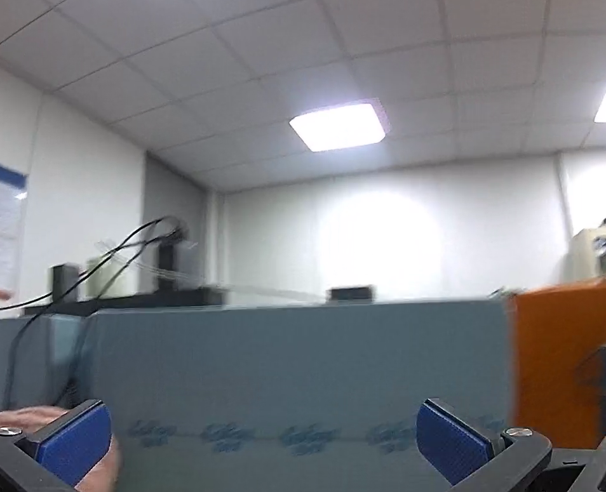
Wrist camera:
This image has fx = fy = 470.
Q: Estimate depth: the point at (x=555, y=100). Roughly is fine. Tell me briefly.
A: I'd say 309 centimeters.
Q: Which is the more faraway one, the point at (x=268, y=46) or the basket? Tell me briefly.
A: I don't see any basket in this image.
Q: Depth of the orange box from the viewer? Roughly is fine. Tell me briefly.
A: 43 centimeters or so.
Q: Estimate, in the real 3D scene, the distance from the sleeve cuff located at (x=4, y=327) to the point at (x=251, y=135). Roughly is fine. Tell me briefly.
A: I can't spot any sleeve cuff.
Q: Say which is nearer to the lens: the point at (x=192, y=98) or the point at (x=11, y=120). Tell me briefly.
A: The point at (x=11, y=120), by the look of it.
